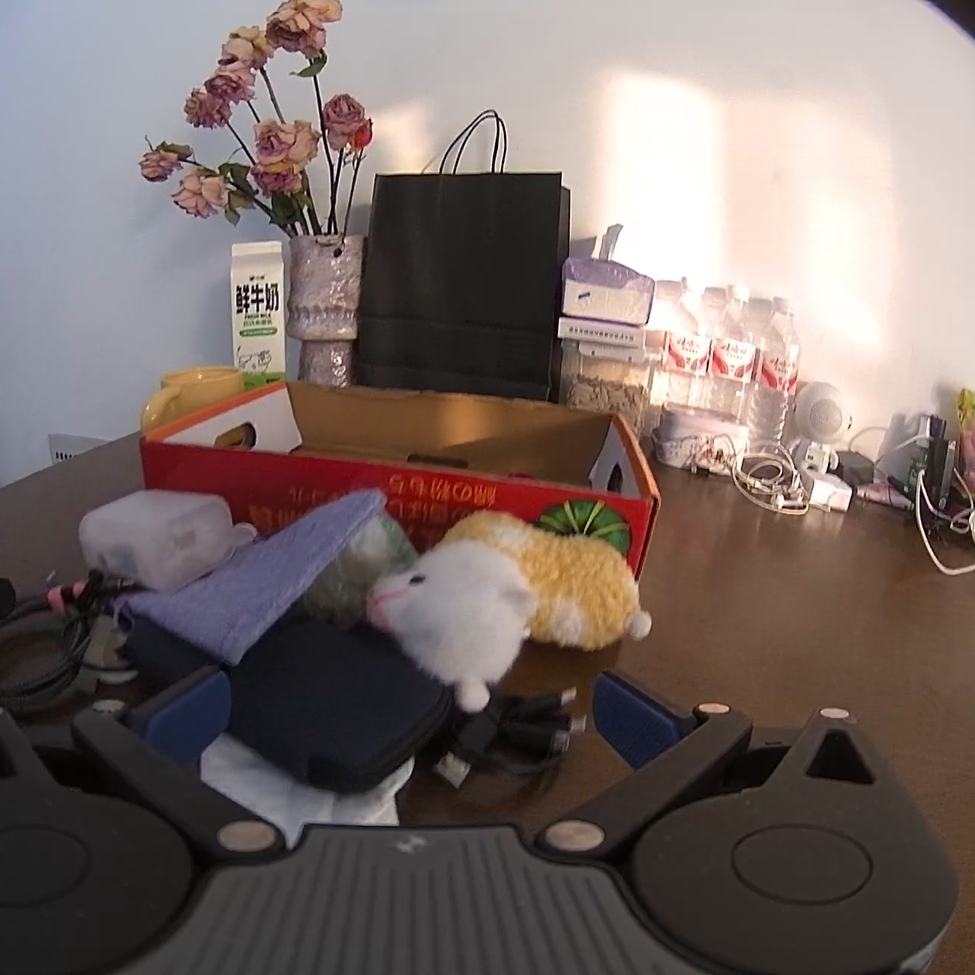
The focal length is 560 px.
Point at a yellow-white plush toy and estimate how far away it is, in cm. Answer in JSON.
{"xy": [584, 587], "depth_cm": 24.7}
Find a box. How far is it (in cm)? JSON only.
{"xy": [297, 462], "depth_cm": 31.6}
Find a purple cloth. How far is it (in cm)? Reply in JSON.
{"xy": [222, 614], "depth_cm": 20.2}
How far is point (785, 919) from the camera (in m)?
0.036
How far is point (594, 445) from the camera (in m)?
0.490
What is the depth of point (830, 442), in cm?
56.3
